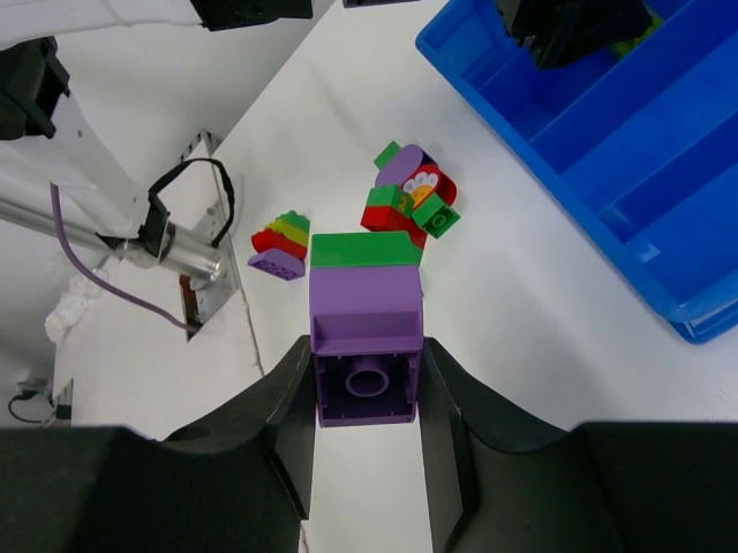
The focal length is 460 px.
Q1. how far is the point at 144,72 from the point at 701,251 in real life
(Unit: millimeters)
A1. ~869 mm

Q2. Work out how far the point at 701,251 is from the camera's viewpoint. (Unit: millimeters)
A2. Somewhere near 295 mm.

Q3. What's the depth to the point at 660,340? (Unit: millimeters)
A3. Roughly 298 mm.

